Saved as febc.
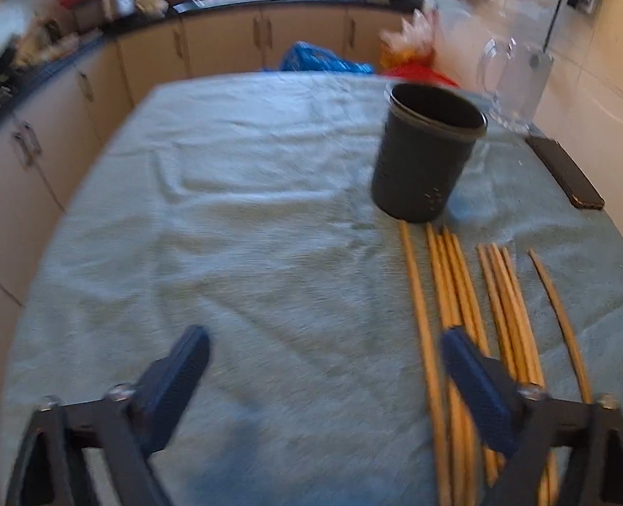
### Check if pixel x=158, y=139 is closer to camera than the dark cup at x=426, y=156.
No

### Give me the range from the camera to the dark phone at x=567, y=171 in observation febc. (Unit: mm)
321 millimeters

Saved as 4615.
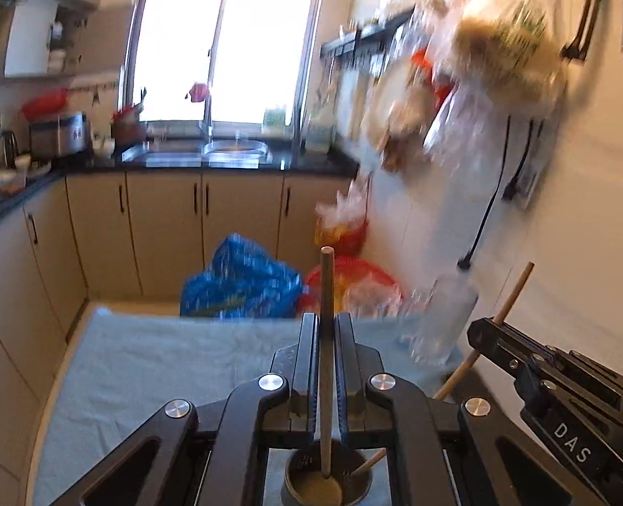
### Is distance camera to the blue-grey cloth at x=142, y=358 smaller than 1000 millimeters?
Yes

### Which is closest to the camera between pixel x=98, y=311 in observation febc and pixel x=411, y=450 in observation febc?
Pixel x=411, y=450 in observation febc

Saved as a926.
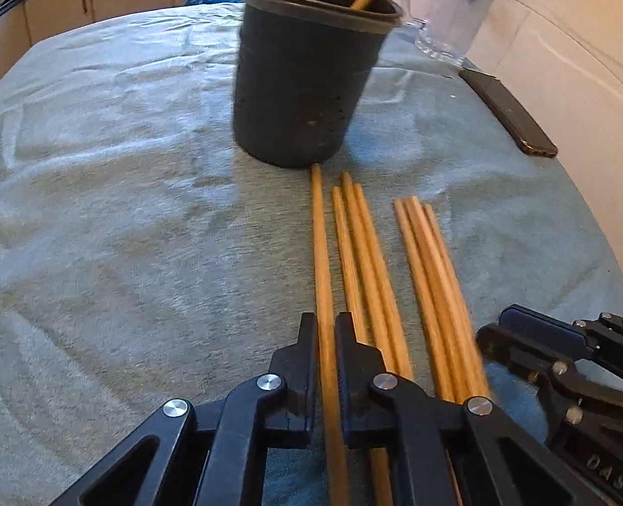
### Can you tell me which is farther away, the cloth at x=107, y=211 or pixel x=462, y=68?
Pixel x=462, y=68

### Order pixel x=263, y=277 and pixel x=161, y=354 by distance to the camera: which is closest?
Pixel x=161, y=354

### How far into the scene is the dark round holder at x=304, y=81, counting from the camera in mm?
124 millimeters

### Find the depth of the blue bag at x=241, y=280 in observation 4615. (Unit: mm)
849 millimeters

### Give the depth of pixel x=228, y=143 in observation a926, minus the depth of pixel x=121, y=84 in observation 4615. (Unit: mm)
-1189 millimeters

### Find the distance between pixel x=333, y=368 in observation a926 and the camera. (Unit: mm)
121 millimeters

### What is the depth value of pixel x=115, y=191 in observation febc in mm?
273 millimeters

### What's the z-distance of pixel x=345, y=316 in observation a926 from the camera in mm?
121 millimeters

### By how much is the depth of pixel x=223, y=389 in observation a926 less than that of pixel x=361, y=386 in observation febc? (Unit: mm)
60 millimeters

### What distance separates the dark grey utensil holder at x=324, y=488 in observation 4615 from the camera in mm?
247 millimeters

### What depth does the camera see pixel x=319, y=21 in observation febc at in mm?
1047 millimeters

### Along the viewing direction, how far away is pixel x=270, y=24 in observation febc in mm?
1045 millimeters

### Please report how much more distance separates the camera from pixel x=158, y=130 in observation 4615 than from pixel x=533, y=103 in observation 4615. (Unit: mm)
1236 millimeters

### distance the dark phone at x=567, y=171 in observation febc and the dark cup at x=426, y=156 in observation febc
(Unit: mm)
323 millimeters

